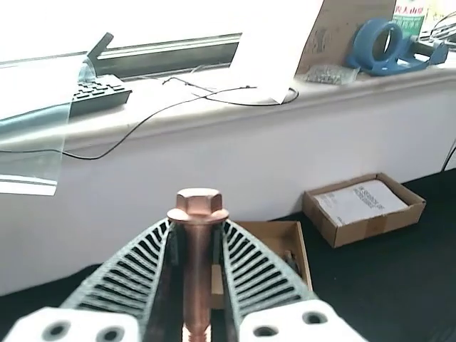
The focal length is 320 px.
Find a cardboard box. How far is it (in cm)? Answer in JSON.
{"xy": [361, 229], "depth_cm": 63.7}
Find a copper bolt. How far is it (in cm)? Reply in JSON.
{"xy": [198, 209], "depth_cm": 12.5}
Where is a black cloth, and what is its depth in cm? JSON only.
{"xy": [390, 283], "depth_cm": 55.8}
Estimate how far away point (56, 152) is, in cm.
41.4
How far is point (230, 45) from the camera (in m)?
0.679
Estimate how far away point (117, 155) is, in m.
0.450
